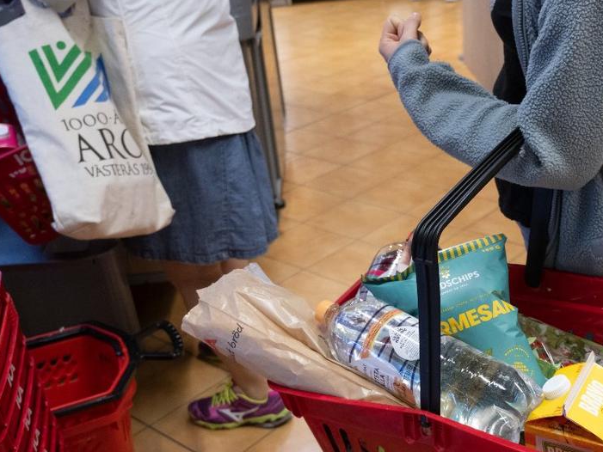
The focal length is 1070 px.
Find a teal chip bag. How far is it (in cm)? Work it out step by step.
Pixel: (470, 302)
Endpoints: (413, 265), (544, 376)
Apparent size = sqrt((544 - 413)^2 + (376 - 265)^2) = 172 px
Actual size: about 22.6 cm
Depth = focal length * actual size / apparent size = 1070 * 22.6 / 172 = 140.6 cm
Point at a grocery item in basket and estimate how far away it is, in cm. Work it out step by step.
Pixel: (399, 365)
Endpoints: (318, 312), (525, 415)
Apparent size = sqrt((525 - 318)^2 + (415 - 312)^2) = 231 px
Actual size: about 28.5 cm
Depth = focal length * actual size / apparent size = 1070 * 28.5 / 231 = 132.0 cm
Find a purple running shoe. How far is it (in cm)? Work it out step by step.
Pixel: (237, 410)
Endpoints: (188, 409), (292, 415)
Apparent size = sqrt((292 - 188)^2 + (415 - 409)^2) = 104 px
Actual size: about 26.2 cm
Depth = focal length * actual size / apparent size = 1070 * 26.2 / 104 = 269.6 cm
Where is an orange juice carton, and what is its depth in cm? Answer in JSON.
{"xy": [584, 416], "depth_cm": 118.4}
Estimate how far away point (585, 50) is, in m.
1.19
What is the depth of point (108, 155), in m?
2.03
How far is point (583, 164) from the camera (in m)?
1.26
